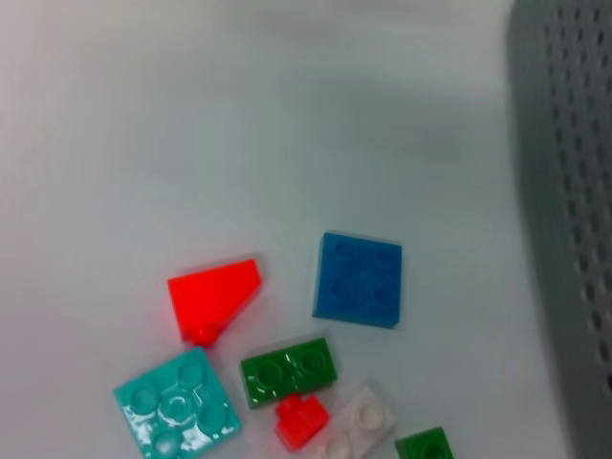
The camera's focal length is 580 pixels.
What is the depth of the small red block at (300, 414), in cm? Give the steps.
Physical size ≈ 1.7 cm
Edge pixels: (279, 435), (317, 400)
Size in pixels = √((317 - 279)² + (435 - 400)²) = 52 px
Depth = focal length × physical size / size in pixels = 580 × 1.7 / 52 = 19.0 cm
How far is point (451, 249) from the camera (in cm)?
23.3
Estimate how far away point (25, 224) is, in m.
0.21
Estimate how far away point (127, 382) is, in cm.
19.3
